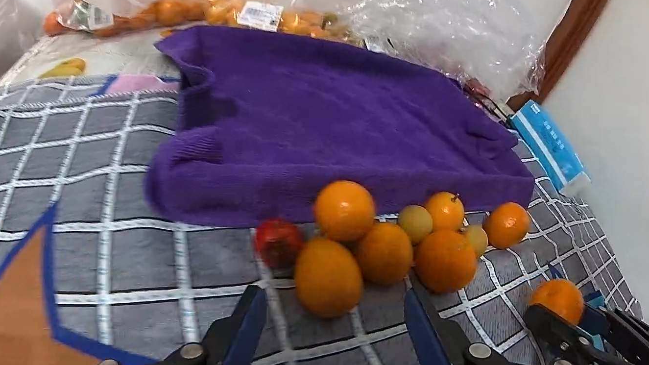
To keep a tool well away from the blue tissue pack, on which side of the large orange at (444, 263) should it wait, left or right in the image?
left
If the camera pans right, does the blue tissue pack leave the frame later or earlier than whatever is at the centre right now?
later
If a robot cleared objects in order of distance from the camera, nearest first, would the yellow fruit at (328, 278) be cleared before the blue tissue pack?
yes
From the camera's view, which side of the yellow fruit at (328, 278) faces away from the large orange at (444, 263), right or left, so a sideways reach there won't hit the large orange at (444, 263)?
left
To bring the camera into contact with one of the yellow fruit at (328, 278) or the blue tissue pack, which needs less travel?
the yellow fruit
